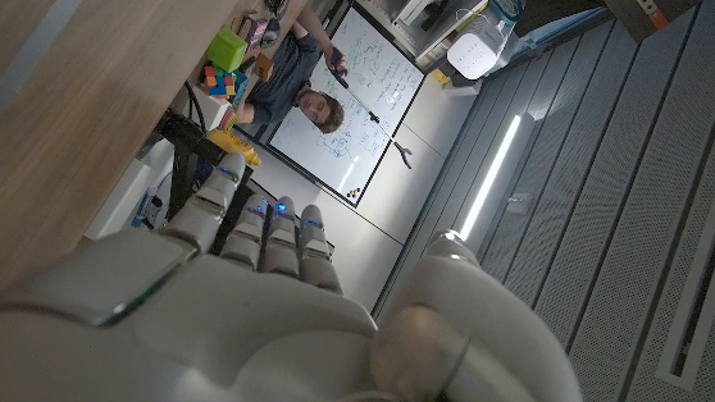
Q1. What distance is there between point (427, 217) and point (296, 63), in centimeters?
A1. 153.0cm

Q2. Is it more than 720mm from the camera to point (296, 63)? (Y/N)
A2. Y

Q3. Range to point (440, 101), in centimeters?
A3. 254.4cm

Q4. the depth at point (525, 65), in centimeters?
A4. 240.5cm

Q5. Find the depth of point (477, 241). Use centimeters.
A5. 185.6cm

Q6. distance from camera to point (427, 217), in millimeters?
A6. 2418mm

